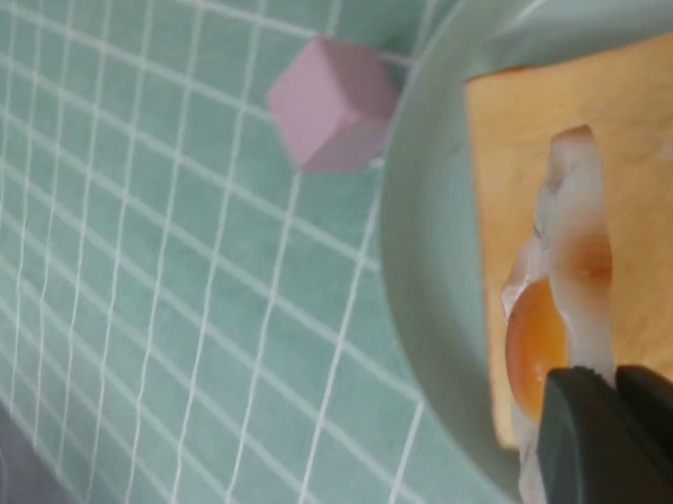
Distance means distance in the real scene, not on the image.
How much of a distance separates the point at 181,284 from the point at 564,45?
26.3cm

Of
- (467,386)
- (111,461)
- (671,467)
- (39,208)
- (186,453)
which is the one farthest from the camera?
(39,208)

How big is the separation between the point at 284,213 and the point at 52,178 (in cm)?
26.8

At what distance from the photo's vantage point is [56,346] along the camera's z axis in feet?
1.705

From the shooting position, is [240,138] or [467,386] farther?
[240,138]

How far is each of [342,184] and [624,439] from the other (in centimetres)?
21.9

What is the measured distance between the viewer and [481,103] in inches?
7.55

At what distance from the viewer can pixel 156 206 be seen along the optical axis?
403 mm

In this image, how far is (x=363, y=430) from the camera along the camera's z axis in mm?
293

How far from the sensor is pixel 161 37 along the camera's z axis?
0.388m

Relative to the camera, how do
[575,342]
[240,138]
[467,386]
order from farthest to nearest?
[240,138] > [467,386] > [575,342]

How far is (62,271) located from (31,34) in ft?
0.620

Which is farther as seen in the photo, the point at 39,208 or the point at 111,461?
the point at 39,208

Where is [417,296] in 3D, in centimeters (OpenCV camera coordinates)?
(3.2, 1.8, 25.1)

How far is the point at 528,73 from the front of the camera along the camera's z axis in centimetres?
18.3

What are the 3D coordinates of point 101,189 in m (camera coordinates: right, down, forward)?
(-0.164, -0.044, 0.449)

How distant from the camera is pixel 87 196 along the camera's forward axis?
465mm

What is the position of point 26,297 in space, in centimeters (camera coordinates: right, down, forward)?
(-26.6, 3.9, 55.4)

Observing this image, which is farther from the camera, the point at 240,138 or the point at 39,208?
the point at 39,208

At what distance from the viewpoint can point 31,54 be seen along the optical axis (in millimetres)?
514

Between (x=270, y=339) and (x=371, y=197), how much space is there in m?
0.103

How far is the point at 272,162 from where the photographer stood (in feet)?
1.067

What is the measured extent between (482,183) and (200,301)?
23.1 cm
